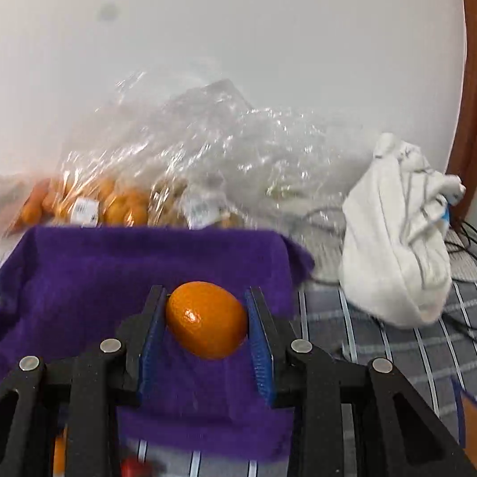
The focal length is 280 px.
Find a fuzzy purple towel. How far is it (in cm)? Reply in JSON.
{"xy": [67, 284], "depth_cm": 29.4}
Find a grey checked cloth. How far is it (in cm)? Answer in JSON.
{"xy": [332, 324], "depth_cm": 22.7}
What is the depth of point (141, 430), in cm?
15.2
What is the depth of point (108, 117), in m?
0.368
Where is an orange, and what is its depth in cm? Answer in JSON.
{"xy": [206, 318], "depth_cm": 10.0}
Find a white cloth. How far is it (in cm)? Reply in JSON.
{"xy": [394, 274], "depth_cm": 19.4}
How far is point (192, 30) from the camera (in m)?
0.310
